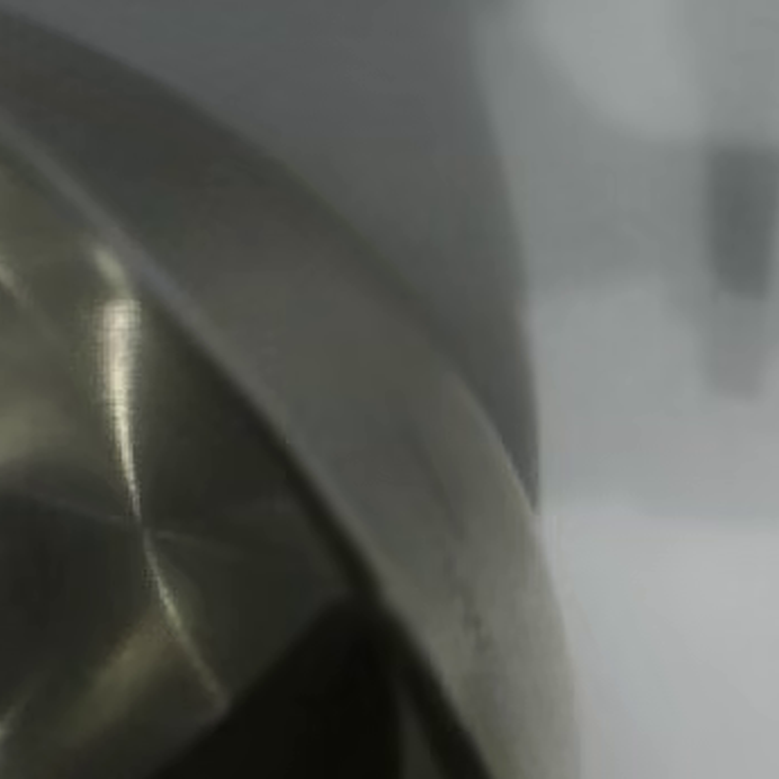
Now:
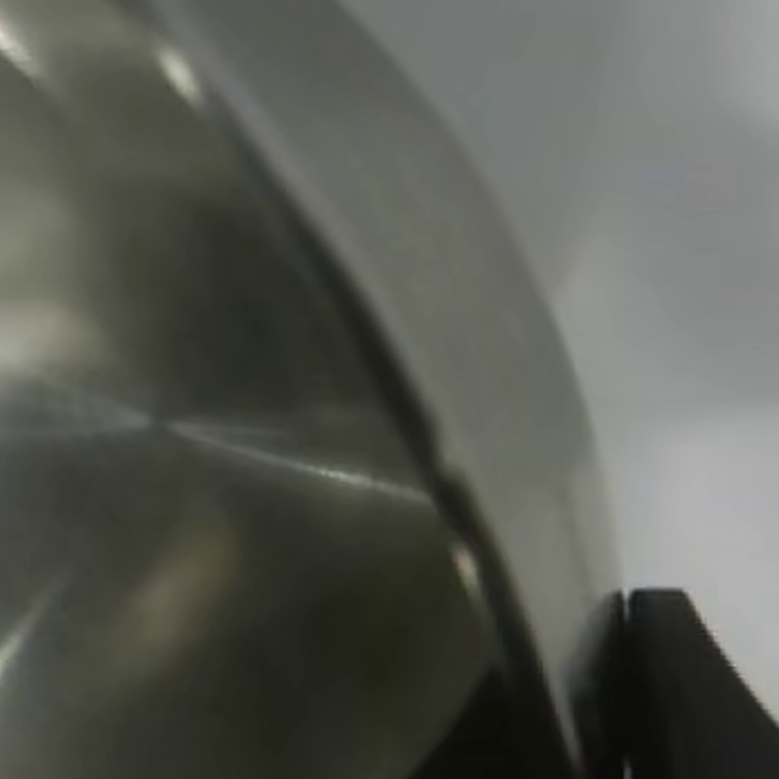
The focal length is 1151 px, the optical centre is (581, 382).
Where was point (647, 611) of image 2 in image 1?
on the gripper
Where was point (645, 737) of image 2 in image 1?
on the gripper
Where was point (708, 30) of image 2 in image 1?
out of view
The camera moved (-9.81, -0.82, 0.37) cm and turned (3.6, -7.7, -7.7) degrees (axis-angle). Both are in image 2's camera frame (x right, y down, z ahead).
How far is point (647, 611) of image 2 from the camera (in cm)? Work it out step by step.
Same point in image 1: it moves with the camera, so can't triangulate
Depth by eye: about 11.2 cm
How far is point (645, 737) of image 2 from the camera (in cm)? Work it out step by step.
Same point in image 1: it moves with the camera, so can't triangulate
Depth by eye: about 9.9 cm
